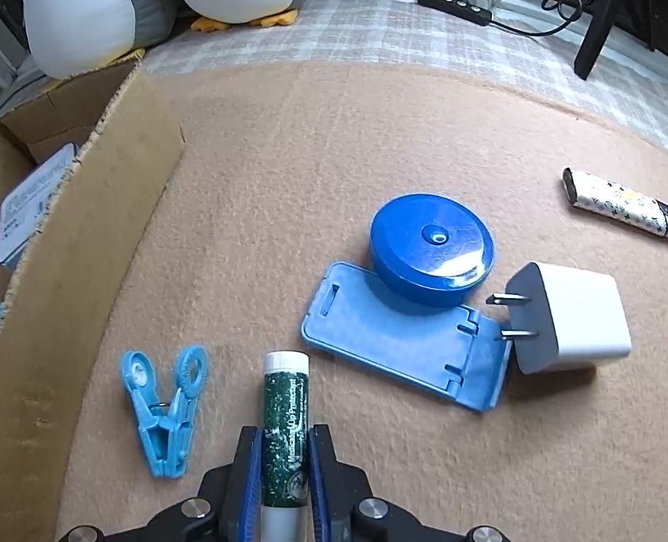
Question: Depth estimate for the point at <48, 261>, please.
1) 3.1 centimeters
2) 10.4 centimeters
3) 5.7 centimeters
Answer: 2

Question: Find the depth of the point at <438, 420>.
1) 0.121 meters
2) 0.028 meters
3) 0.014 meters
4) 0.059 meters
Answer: 1

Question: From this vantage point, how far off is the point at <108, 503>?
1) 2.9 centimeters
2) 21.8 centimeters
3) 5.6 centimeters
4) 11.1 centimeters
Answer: 4

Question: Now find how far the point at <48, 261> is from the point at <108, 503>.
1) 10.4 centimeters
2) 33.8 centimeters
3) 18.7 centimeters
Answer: 1

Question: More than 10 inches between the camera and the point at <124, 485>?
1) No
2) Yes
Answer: 1

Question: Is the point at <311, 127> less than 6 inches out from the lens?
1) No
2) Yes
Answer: 1

